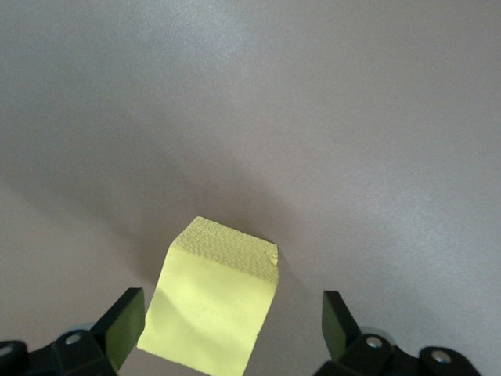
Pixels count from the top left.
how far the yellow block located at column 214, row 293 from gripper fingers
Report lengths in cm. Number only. 1.7
